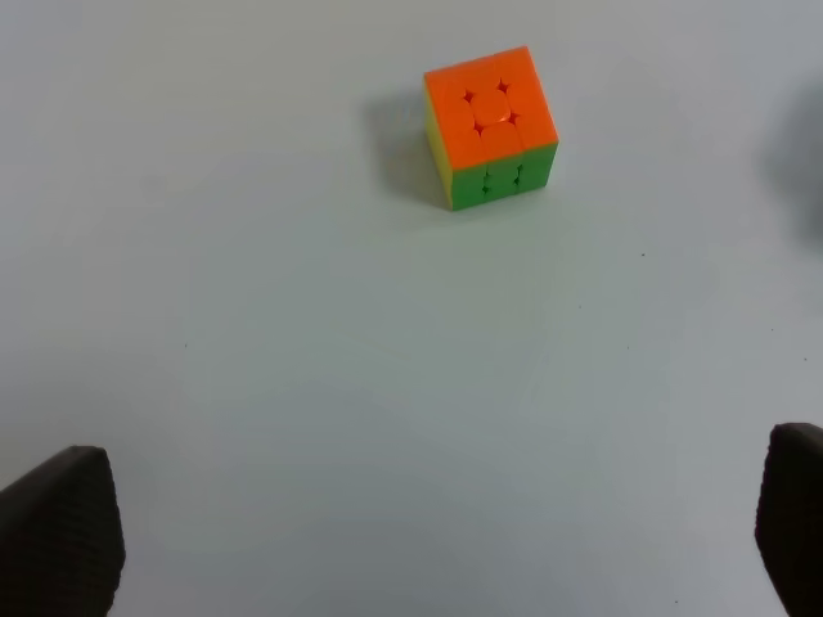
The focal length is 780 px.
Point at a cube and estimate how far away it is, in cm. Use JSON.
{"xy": [490, 125], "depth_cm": 37.9}
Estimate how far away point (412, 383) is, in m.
0.408
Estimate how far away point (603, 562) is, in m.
0.385
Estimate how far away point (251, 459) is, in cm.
40.2
